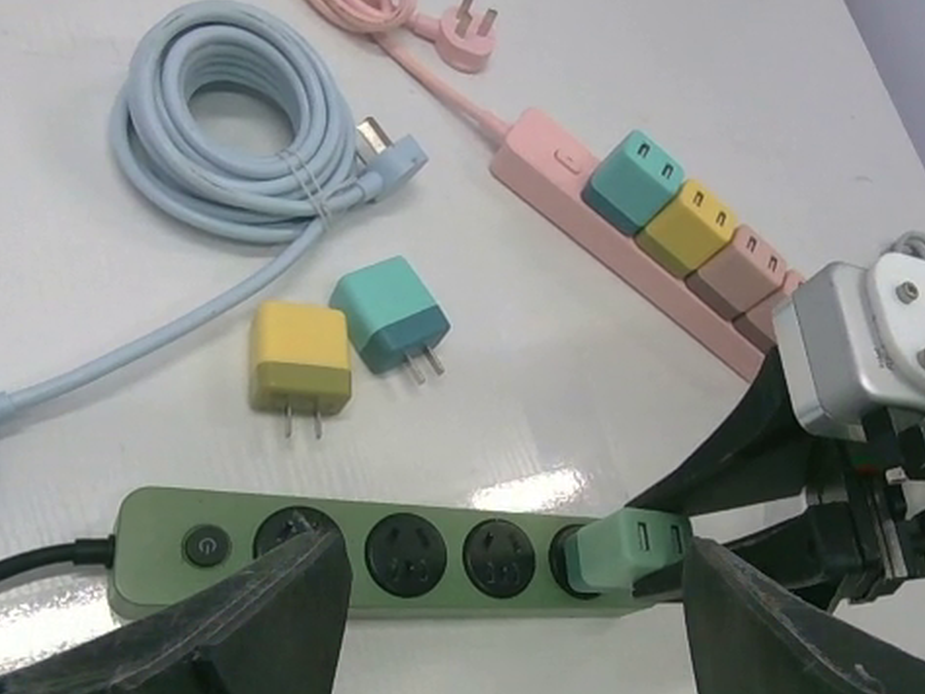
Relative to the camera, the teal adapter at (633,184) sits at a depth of 43.5 centimeters.
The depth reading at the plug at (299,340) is 33.7 centimeters.
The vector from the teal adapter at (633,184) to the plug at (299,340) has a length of 21.5 centimeters.
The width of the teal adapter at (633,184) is 5.0 centimeters.
